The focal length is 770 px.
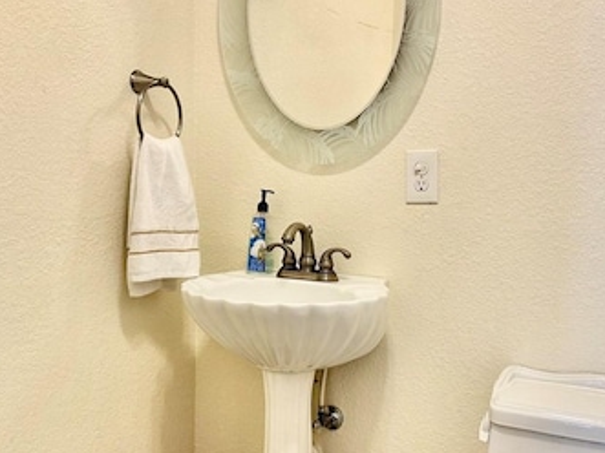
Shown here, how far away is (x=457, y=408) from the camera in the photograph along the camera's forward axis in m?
1.84

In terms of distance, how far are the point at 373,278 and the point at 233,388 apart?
53 centimetres

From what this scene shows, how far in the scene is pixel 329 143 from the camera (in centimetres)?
195

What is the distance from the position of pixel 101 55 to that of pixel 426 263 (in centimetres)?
90

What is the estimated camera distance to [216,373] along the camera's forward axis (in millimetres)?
2138

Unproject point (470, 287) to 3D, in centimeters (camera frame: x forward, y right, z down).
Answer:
(181, 40, 15)

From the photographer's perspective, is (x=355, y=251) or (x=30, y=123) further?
(x=355, y=251)

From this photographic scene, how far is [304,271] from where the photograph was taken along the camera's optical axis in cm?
192

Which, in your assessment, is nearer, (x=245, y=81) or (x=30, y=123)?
(x=30, y=123)

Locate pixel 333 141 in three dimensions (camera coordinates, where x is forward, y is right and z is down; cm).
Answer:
(195, 8, -21)

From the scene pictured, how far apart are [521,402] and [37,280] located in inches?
41.6

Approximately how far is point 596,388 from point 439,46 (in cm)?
86

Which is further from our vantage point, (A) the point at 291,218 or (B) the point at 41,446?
(A) the point at 291,218

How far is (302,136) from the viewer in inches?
78.3

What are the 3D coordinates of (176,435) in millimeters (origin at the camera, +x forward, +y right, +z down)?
(2106, -347, 578)

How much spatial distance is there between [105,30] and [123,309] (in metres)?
0.66

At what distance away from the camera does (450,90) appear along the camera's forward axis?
1.81 metres

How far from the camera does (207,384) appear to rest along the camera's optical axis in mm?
2153

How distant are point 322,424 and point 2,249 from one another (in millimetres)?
903

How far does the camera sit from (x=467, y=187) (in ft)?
5.89

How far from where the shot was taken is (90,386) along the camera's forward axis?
5.88 feet
